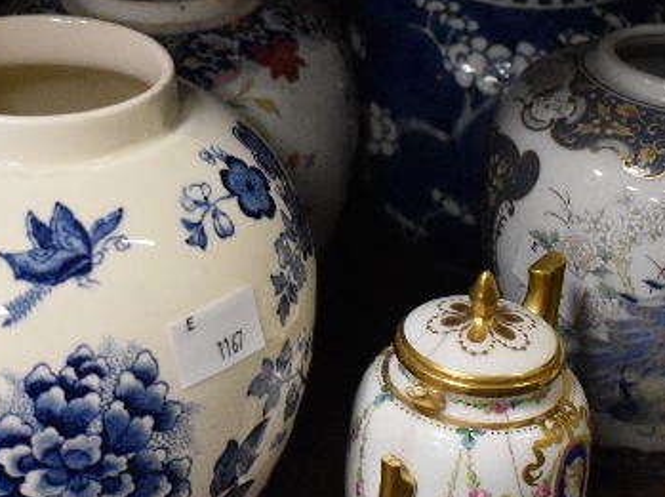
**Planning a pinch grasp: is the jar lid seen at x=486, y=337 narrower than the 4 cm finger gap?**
no

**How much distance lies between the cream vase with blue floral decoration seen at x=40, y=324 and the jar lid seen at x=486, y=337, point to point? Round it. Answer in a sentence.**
The cream vase with blue floral decoration seen at x=40, y=324 and the jar lid seen at x=486, y=337 are 15 cm apart.

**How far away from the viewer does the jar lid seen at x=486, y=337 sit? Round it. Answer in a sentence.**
From the lens, the jar lid seen at x=486, y=337 is about 65 cm away.

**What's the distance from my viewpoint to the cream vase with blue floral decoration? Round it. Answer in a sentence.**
From the viewpoint of this photo, the cream vase with blue floral decoration is 59 cm away.

